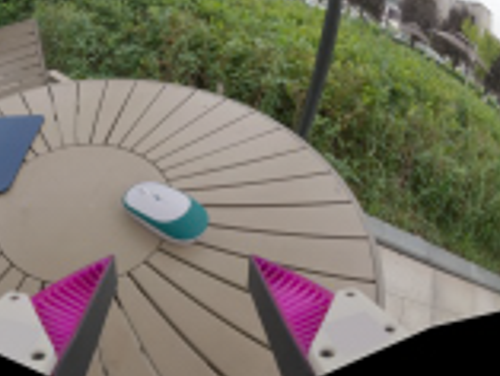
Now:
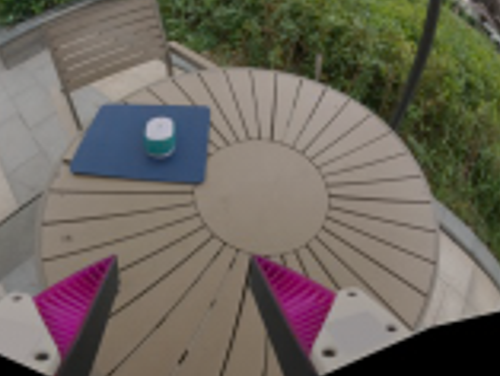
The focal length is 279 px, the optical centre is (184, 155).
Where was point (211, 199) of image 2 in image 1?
[11, 209]
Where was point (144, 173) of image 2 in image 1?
out of view
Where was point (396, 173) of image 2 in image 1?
[288, 172]
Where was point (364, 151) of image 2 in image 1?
[237, 149]
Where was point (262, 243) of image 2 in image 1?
[57, 266]
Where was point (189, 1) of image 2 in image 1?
[92, 40]
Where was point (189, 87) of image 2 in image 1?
[33, 99]
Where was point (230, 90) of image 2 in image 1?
[76, 99]
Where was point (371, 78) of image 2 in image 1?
[277, 100]
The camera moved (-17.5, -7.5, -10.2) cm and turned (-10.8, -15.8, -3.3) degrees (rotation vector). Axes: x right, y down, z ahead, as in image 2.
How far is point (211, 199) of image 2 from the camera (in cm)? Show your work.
In image 1: (11, 209)
Lens distortion: too large to triangulate
Depth by eye ≈ 45.8 cm
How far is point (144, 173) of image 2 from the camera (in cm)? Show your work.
In image 1: out of view, so can't triangulate
Depth by eye ≈ 49.2 cm
